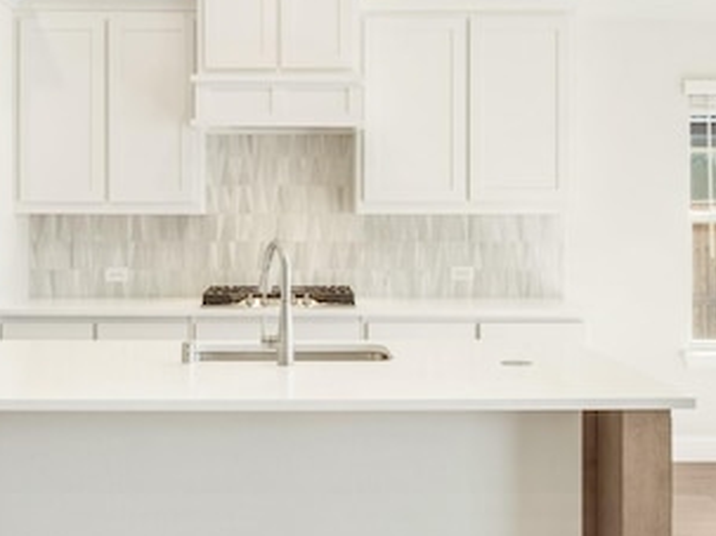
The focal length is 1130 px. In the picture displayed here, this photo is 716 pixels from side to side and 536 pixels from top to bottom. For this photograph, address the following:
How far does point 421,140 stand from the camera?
5.39 m

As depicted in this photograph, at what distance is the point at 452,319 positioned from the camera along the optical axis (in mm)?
5112

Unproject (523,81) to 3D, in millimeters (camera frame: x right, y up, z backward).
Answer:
(770, 875, -5373)

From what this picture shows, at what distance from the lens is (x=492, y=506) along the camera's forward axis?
3022mm

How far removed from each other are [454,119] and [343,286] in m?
1.00

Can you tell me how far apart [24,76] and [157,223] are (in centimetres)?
98

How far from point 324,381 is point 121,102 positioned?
2814 mm

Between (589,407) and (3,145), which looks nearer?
(589,407)

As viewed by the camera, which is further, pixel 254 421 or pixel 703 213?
pixel 703 213

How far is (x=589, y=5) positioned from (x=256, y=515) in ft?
12.1

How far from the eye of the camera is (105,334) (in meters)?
5.01

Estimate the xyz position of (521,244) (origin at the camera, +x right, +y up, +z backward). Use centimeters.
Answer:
(82, 12, -582)

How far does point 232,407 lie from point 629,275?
375cm

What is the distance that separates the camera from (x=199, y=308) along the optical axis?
5.15m

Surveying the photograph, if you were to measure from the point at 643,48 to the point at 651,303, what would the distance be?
1309 mm

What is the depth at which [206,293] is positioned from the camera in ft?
17.6

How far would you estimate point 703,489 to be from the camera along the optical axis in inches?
210

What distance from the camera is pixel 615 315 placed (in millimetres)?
5965

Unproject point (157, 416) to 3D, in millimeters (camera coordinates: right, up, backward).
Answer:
(-529, -392, -2952)

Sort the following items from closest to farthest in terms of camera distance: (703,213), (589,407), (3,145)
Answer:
(589,407)
(3,145)
(703,213)

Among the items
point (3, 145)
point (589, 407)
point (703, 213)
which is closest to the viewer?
point (589, 407)

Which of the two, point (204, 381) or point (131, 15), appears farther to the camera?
point (131, 15)

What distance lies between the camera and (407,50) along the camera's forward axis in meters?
5.36
